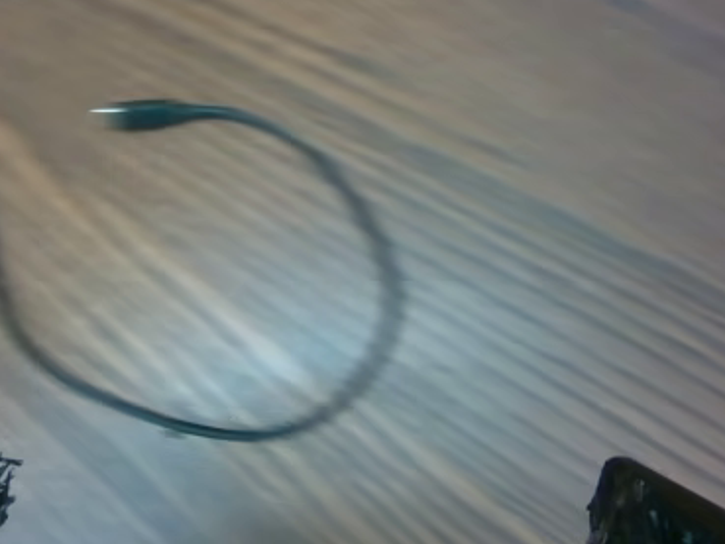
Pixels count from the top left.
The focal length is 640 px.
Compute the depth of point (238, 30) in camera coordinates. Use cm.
Approximately 27.9 cm.
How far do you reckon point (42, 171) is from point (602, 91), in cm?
It comes to 24.3 cm.
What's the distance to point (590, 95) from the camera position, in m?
Somewhere near 0.284 m.
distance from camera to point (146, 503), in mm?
I'd say 234 mm.
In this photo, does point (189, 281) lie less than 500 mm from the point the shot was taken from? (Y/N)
Y.
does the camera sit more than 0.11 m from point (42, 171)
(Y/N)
Y.
